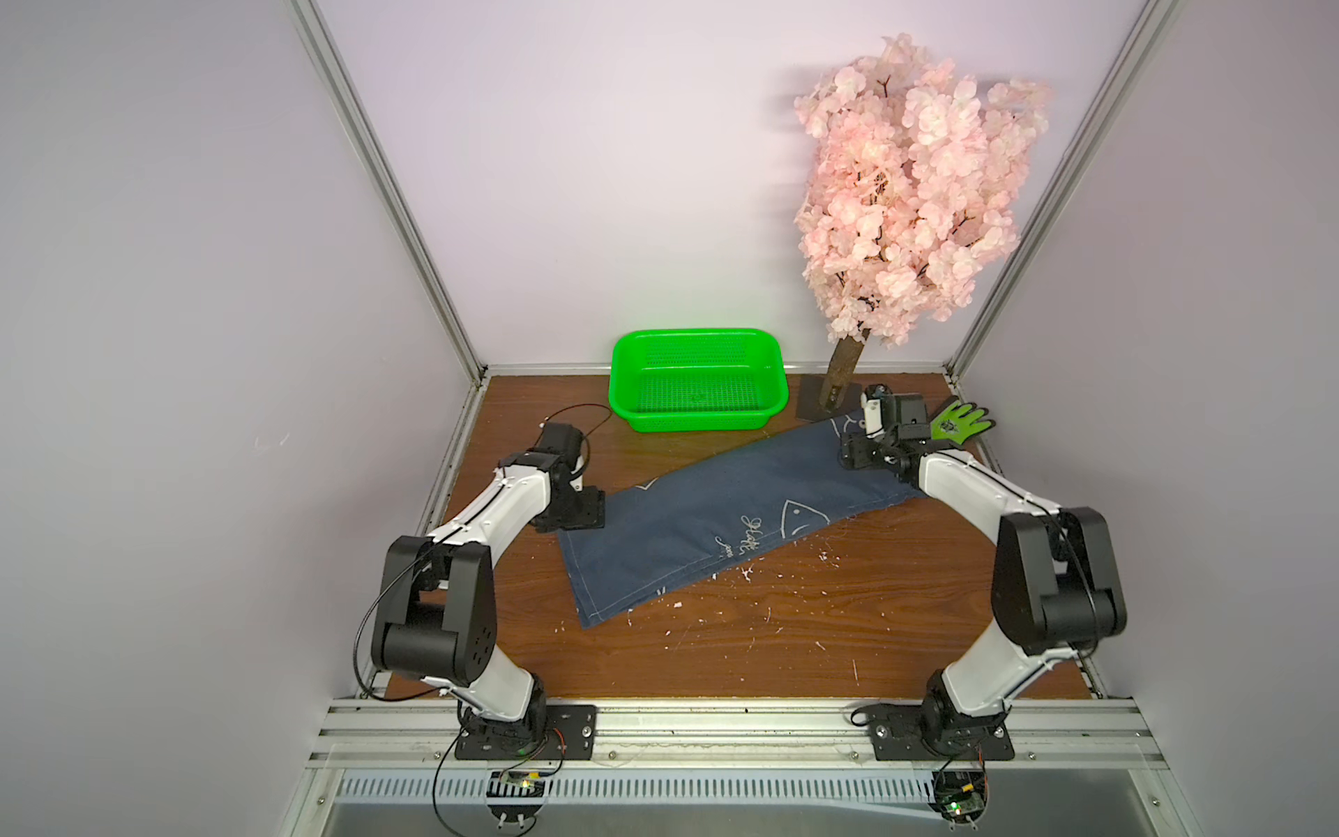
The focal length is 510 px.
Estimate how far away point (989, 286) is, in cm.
107.4
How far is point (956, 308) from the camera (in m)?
0.769
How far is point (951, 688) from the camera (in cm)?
64.3
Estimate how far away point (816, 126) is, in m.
0.712
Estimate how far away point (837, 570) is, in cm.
91.2
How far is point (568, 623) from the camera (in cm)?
85.9
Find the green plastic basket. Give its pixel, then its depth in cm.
(669, 379), 121.1 cm
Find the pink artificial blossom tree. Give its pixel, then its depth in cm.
(916, 176), 68.4 cm
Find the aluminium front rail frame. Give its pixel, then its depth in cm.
(671, 734), 76.1 cm
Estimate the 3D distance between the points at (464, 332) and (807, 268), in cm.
79.4
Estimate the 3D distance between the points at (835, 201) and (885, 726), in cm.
77.9
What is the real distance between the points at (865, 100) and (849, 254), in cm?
20.6
